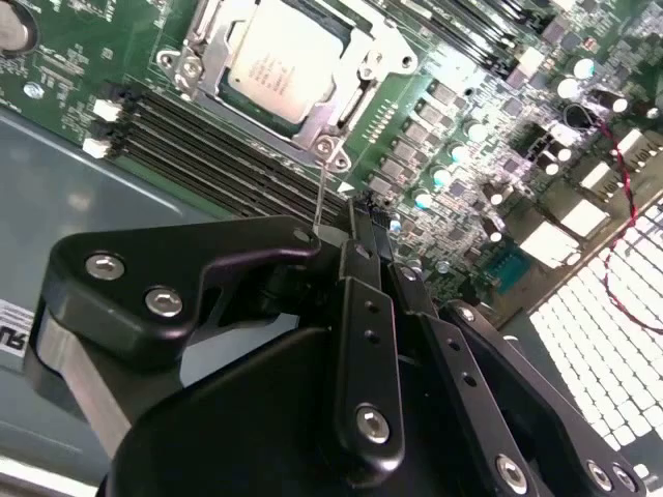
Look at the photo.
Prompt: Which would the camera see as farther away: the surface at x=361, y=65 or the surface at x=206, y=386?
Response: surface at x=361, y=65

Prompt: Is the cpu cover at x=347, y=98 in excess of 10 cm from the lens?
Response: Yes.

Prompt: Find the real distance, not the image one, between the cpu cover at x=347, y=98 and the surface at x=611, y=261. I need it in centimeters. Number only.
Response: 14

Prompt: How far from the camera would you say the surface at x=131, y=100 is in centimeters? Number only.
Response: 18

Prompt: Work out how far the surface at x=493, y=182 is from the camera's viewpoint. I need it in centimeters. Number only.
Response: 21

